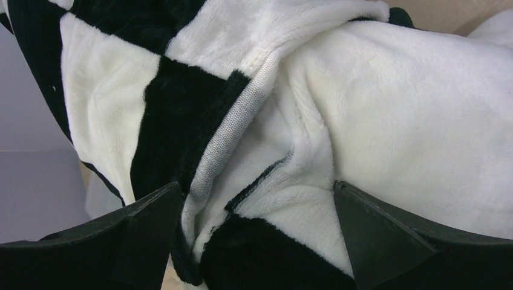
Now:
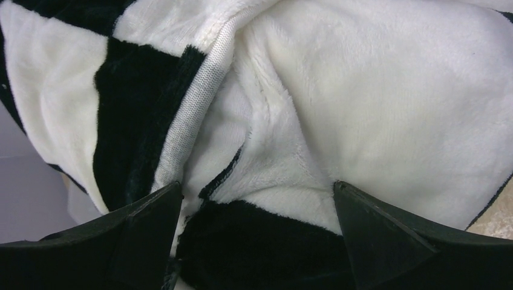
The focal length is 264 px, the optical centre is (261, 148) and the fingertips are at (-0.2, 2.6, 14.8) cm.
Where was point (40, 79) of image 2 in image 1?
[91, 86]
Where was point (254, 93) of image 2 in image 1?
[294, 120]
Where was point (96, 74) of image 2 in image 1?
[146, 87]
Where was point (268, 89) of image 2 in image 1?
[308, 118]
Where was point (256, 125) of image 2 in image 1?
[296, 150]
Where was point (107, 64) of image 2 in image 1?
[158, 80]
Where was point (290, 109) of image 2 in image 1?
[327, 138]
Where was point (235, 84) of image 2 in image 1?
[274, 109]
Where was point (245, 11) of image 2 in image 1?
[290, 42]
